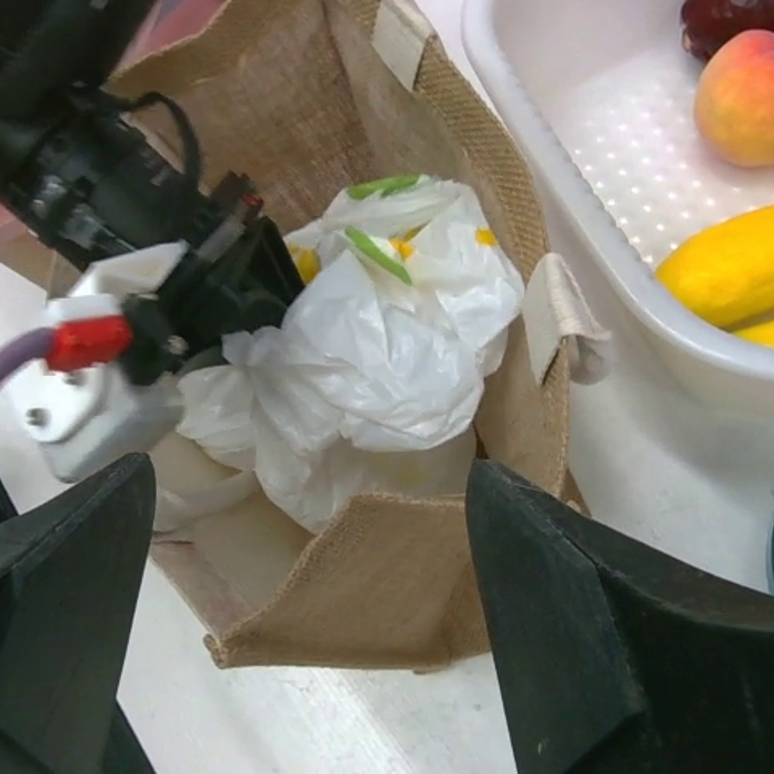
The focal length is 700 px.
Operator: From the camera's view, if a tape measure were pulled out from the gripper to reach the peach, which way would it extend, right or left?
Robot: right
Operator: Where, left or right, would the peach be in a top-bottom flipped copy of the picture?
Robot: right
